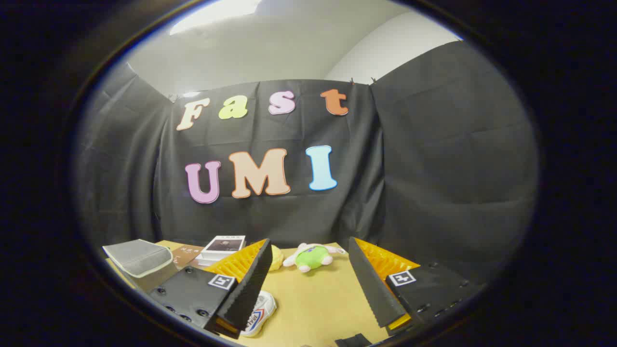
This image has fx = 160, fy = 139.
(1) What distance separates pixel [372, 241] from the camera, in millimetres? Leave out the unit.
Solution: 950
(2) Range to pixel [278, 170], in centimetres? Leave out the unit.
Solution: 101.0
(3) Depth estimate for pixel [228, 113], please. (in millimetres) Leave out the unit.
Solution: 1003
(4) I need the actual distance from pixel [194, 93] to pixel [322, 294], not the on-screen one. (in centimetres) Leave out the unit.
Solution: 189.5
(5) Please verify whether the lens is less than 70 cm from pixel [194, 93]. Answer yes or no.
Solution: No.
